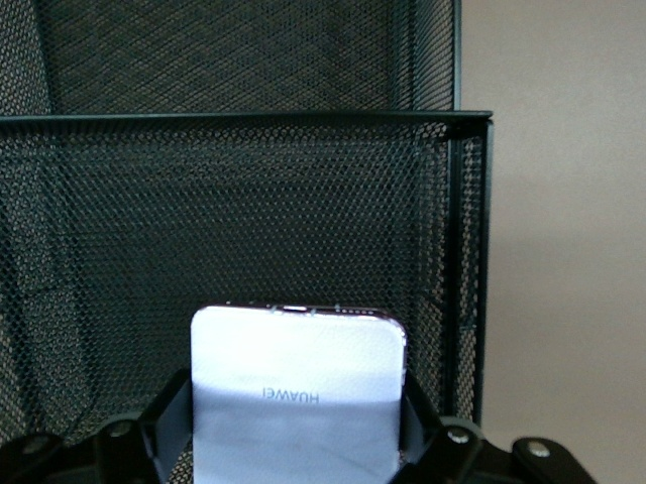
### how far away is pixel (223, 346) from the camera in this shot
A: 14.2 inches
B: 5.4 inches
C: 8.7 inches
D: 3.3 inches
B

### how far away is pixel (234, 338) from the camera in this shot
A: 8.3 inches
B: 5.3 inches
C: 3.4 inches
B

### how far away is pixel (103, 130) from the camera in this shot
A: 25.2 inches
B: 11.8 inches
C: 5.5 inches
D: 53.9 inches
C

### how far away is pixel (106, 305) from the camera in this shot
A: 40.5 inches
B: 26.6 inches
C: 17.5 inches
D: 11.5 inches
D

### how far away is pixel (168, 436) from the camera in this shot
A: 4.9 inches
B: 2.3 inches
A

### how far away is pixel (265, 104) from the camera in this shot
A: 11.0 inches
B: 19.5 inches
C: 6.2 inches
A

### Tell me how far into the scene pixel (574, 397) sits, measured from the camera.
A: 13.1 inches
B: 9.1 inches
A

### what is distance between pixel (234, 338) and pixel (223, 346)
0.2 inches

